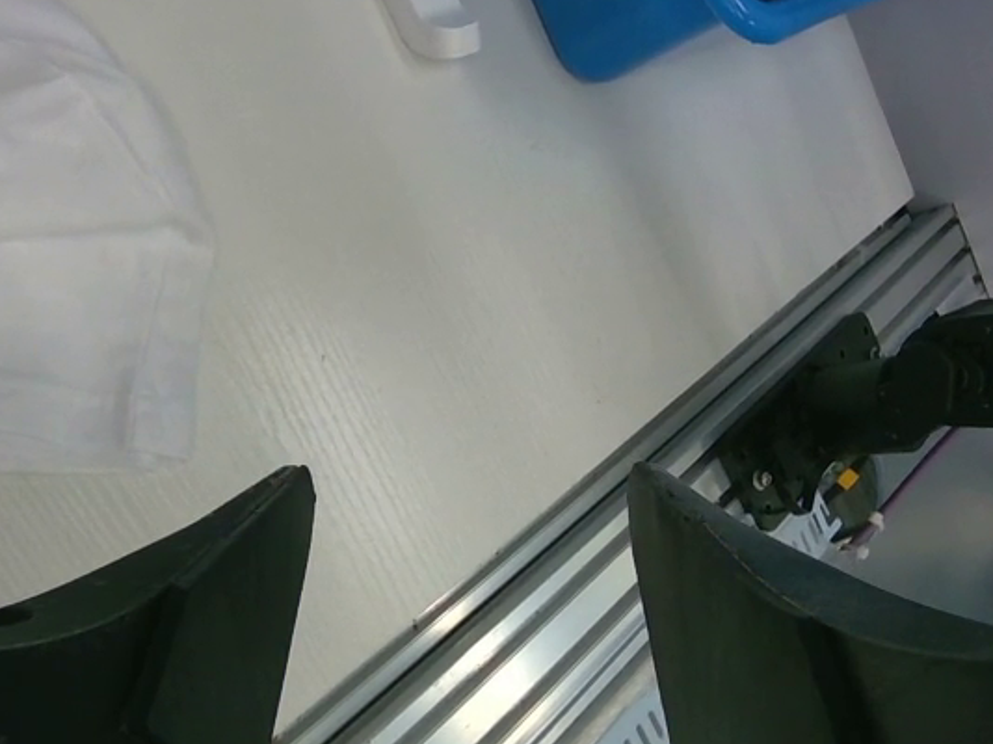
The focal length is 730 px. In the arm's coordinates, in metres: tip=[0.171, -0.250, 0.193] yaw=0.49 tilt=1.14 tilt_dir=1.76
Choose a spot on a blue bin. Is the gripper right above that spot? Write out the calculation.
Blue bin: pixel (616, 2)
Going straight down, the gripper lands at: (239, 502)
Offset right in the image: about 0.157 m
Offset up in the image: about 0.250 m
Image right, in the arm's axes = (cos(yaw), sin(yaw)) = (cos(0.49), sin(0.49)) = (0.882, 0.471)
Image up, in the arm's axes = (-sin(yaw), cos(yaw)) = (-0.471, 0.882)
Move = offset right * image right + offset up * image up = 0.157 * (0.882, 0.471) + 0.250 * (-0.471, 0.882) = (0.021, 0.294) m
Goal = tip + move = (0.171, -0.250) + (0.021, 0.294) = (0.192, 0.044) m
Distance to move = sqrt(0.021^2 + 0.294^2) = 0.295 m
Lined up (within 0.02 m)? 0.295 >= 0.02, so no
